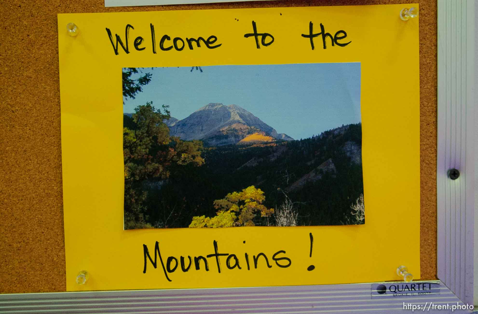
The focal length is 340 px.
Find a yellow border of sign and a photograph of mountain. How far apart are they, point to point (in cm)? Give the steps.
Yellow border of sign: at (287, 27), depth ~ 26.1 cm
Photograph of mountain: at (242, 147), depth ~ 26.5 cm
Gap in the image plane ~ 9.8 cm
Depth gap = 26.5 - 26.1 = 0.4 cm
Total distance = sqrt(gap in the image plane**2 + depth gap**2) = sqrt(9.8**2 + 0.4**2) = 9.8 cm
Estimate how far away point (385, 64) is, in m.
0.263
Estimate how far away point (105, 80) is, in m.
0.262
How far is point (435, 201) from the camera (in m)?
0.269
